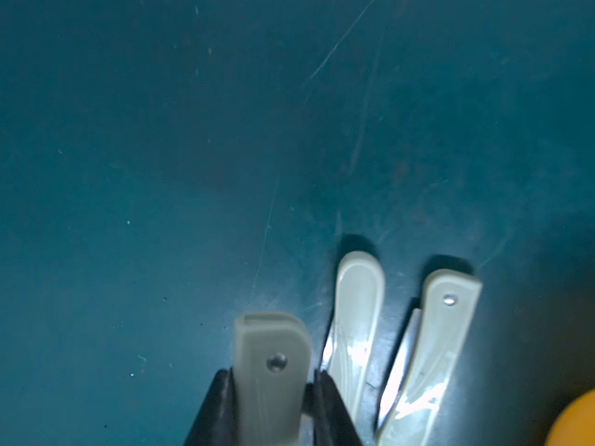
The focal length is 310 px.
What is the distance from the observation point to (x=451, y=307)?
0.479 feet

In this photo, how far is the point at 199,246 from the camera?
0.532 ft

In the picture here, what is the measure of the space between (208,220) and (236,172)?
2.8 cm

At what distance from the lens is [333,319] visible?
0.160 meters

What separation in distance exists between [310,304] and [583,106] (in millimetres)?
138

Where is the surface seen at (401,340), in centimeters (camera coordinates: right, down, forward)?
(4.9, 5.3, 15.4)

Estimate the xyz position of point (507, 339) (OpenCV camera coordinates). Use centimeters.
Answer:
(9.6, 5.0, 15.2)

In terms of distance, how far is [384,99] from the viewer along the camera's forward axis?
0.458 feet

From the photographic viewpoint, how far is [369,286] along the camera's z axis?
0.146 metres

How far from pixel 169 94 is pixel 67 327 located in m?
0.144

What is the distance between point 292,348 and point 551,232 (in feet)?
0.417

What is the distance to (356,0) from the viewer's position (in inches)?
5.28

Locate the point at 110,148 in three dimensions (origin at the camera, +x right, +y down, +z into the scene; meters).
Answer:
(-0.099, -0.037, 0.159)

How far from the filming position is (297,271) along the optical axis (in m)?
0.158

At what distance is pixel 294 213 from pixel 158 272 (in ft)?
0.267

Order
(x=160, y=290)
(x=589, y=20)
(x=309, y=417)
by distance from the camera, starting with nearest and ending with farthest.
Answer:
(x=309, y=417)
(x=589, y=20)
(x=160, y=290)

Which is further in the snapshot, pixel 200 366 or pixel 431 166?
pixel 200 366

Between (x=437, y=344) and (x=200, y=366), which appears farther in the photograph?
(x=200, y=366)

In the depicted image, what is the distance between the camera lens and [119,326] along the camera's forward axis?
0.177 m

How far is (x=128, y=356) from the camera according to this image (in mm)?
179

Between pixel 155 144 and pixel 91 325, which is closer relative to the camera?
pixel 155 144

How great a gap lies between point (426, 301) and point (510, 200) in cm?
5.4

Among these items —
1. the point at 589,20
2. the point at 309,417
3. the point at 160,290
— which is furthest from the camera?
the point at 160,290
